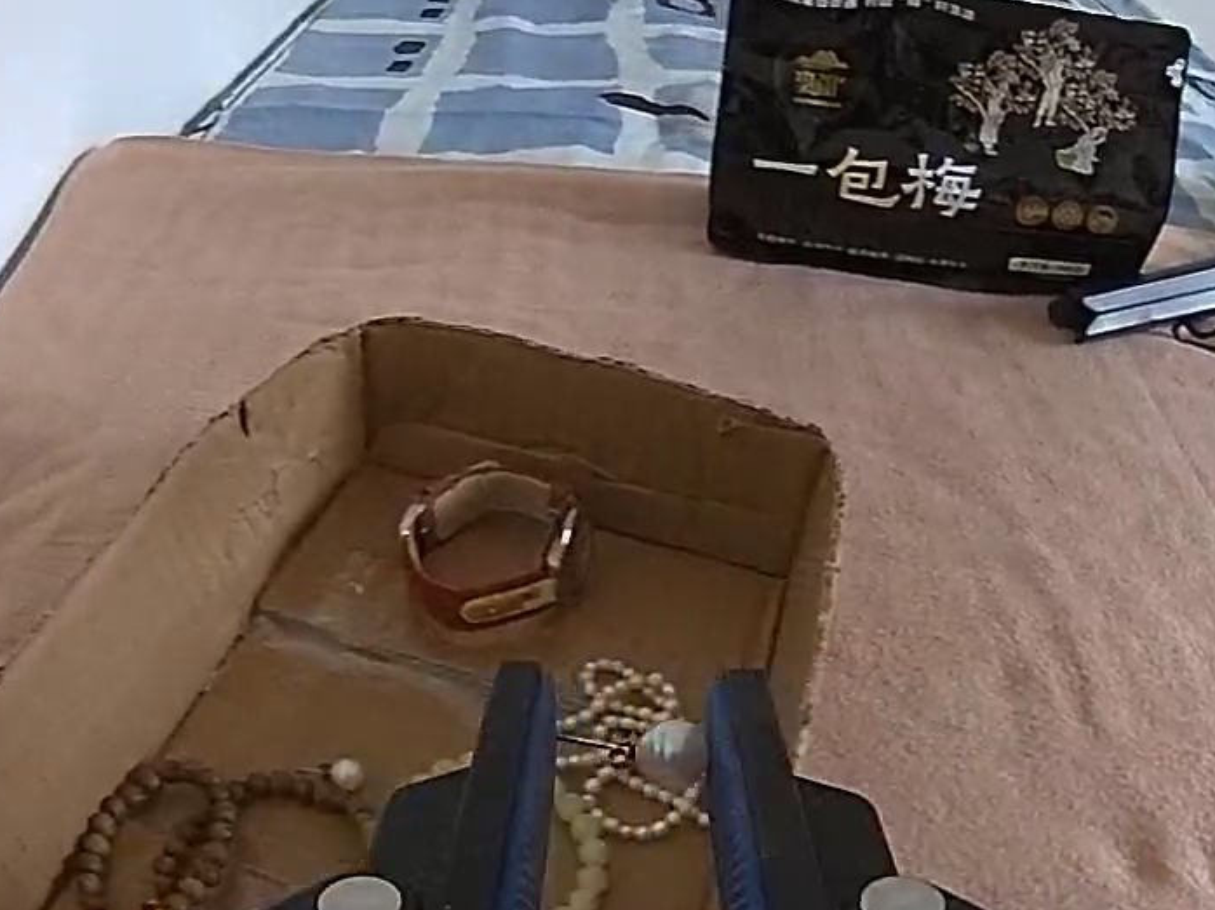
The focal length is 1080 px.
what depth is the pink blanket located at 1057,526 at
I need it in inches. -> about 15.3 inches
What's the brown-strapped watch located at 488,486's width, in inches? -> about 2.3 inches
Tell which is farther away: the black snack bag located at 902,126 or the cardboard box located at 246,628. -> the black snack bag
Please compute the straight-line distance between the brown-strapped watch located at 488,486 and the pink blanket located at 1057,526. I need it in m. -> about 0.216 metres
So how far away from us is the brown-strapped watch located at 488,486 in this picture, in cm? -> about 34.8 centimetres
